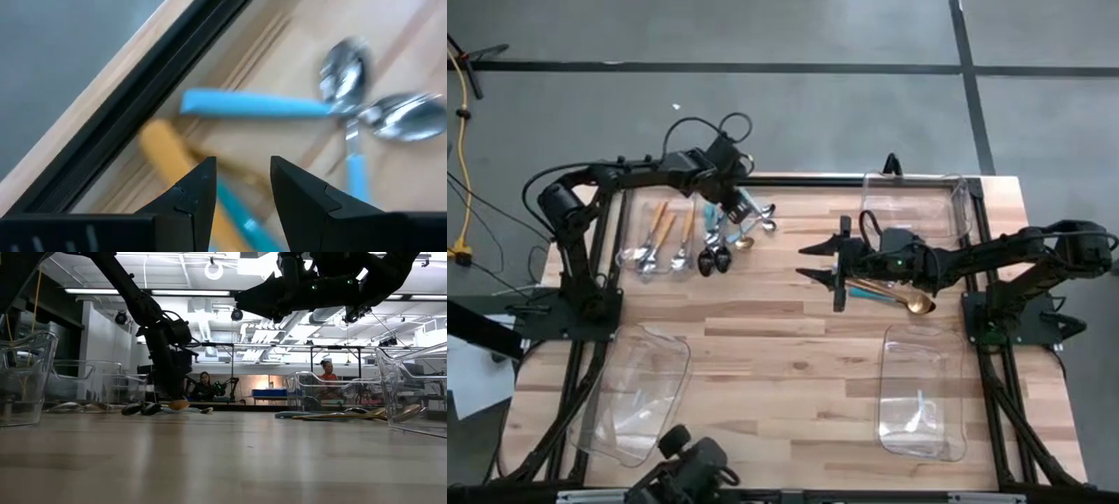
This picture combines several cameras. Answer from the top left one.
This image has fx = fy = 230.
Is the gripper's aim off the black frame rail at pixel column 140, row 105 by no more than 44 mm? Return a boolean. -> False
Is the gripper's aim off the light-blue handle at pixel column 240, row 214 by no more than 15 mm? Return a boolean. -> False
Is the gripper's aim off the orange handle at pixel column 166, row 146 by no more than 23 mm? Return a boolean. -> False
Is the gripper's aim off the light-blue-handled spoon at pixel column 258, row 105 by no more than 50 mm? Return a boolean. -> True
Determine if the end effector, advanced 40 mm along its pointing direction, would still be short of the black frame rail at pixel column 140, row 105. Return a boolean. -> False
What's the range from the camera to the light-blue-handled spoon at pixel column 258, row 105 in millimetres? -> ~132 mm
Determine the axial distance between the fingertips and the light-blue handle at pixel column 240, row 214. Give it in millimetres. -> ~8 mm
